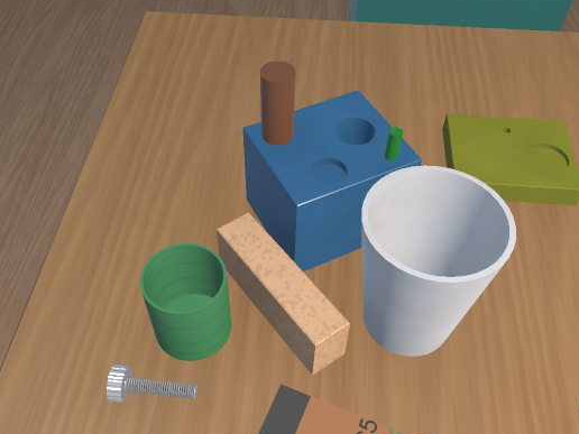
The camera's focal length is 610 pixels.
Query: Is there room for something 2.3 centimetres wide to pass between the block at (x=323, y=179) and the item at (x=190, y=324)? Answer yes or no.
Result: yes
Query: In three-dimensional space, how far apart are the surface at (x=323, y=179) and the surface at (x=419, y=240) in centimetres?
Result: 6.4 centimetres
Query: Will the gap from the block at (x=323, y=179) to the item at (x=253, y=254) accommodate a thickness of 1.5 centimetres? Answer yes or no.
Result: no
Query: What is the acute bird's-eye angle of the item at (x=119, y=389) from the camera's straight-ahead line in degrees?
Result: 86 deg
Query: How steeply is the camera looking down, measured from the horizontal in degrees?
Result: 50 deg
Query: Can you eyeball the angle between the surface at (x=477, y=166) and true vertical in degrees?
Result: 90 deg
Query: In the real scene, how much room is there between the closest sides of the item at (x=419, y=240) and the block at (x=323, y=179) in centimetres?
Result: 2.3 centimetres
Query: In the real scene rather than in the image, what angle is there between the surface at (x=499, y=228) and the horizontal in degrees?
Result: 83 deg
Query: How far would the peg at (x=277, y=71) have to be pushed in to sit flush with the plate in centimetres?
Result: 4.5 centimetres
